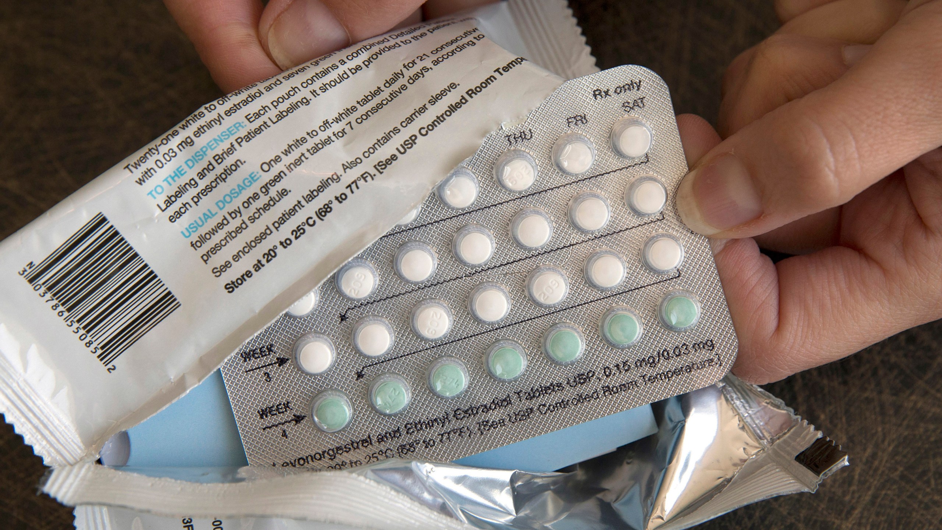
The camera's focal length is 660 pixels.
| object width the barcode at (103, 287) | 2 centimetres |
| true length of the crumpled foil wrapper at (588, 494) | 15 centimetres |
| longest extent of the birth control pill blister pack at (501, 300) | 10 centimetres |
